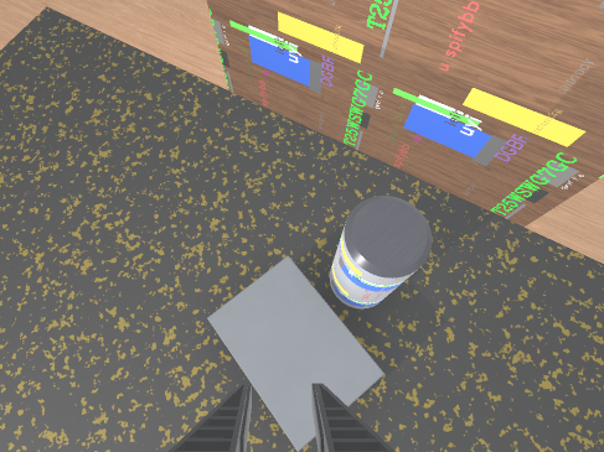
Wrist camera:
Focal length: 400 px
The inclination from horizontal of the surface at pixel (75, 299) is 0 degrees.
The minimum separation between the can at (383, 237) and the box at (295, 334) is 1.6 centimeters.
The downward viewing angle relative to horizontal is 71 degrees.
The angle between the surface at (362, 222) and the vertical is 90 degrees.
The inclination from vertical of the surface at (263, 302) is 90 degrees.
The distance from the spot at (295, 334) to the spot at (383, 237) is 11.5 centimeters.
